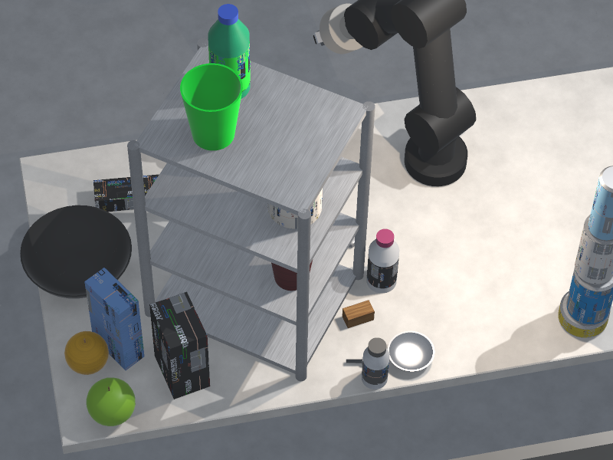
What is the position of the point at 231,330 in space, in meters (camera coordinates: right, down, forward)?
(-0.126, 0.169, 3.193)

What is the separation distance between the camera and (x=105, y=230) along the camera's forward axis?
10.788 feet

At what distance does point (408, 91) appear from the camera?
461.3 centimetres

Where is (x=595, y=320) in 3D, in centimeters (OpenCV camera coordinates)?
(48.4, 15.2, 316.7)

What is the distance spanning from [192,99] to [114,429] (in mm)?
605

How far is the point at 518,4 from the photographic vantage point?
478.0 cm

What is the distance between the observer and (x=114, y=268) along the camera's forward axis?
3257mm

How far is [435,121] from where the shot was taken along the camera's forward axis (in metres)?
3.262

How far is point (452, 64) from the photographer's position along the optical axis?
10.523 feet

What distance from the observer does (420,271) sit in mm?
3279

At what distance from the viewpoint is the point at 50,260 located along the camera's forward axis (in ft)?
10.747

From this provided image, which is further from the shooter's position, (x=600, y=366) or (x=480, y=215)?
(x=600, y=366)

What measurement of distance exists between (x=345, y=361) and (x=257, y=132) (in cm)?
50.3

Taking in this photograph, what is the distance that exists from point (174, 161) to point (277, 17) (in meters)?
1.970

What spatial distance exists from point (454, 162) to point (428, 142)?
0.329 ft

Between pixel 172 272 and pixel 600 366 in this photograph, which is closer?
pixel 172 272

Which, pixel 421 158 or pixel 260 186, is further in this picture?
pixel 421 158
